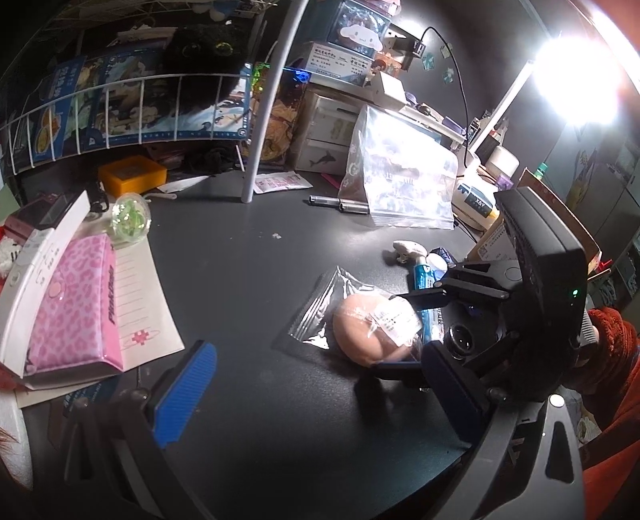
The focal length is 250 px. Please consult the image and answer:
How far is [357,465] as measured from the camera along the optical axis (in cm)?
12.8

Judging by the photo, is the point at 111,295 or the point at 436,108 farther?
the point at 436,108

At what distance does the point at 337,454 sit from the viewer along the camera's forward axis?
0.430 ft

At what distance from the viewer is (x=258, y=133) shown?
0.214 meters

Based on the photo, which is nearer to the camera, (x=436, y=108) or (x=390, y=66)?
(x=390, y=66)

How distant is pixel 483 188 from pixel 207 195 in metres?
0.550

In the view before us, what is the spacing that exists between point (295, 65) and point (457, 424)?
408mm

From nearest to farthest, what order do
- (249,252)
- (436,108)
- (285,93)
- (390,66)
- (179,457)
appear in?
1. (179,457)
2. (249,252)
3. (285,93)
4. (390,66)
5. (436,108)

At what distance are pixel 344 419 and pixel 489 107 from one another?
0.870 meters

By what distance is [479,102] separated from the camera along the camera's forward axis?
1.586ft

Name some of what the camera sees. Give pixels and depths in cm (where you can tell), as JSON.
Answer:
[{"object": "wire shelf rail", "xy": [107, 119]}, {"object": "orange box", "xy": [132, 174], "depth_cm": 20.8}, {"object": "big clear zip bag", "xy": [400, 184]}, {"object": "lined note sheet", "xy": [144, 304], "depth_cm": 15.4}]

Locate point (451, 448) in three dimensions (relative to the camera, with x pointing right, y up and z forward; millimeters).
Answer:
(114, -153, 146)

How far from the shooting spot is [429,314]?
233 millimetres

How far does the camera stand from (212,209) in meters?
0.252

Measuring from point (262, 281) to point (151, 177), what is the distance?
19.0 cm

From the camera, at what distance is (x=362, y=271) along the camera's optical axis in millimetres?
257

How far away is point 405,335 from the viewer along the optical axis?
163mm

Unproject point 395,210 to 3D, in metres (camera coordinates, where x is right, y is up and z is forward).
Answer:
(0.113, 0.088, 0.341)
